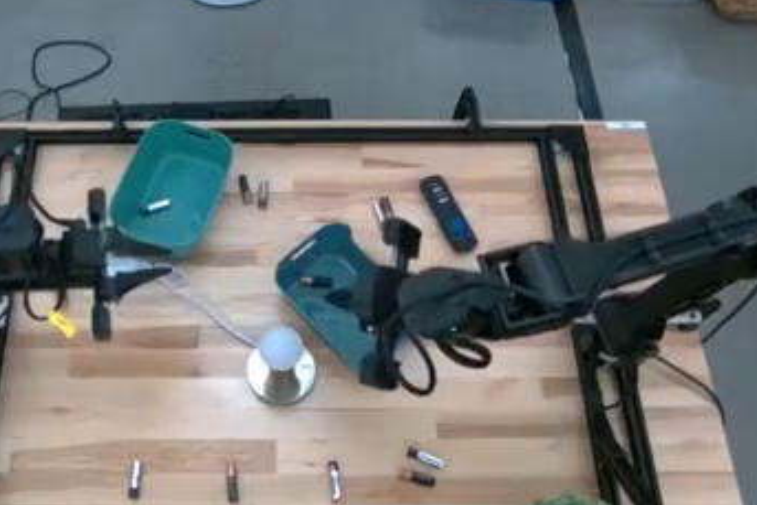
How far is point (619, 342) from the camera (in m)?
0.90
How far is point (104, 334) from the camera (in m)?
0.80
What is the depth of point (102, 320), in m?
0.81
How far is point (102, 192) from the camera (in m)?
0.85
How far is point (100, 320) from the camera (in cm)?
80.6
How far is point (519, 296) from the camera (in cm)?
65.4
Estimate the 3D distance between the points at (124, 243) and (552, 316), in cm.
48.7
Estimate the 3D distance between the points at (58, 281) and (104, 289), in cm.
5.4
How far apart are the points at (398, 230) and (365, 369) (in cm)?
15.0
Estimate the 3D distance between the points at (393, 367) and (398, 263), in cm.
11.1
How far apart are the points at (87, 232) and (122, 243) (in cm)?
6.9
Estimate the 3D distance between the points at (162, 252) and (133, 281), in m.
0.05
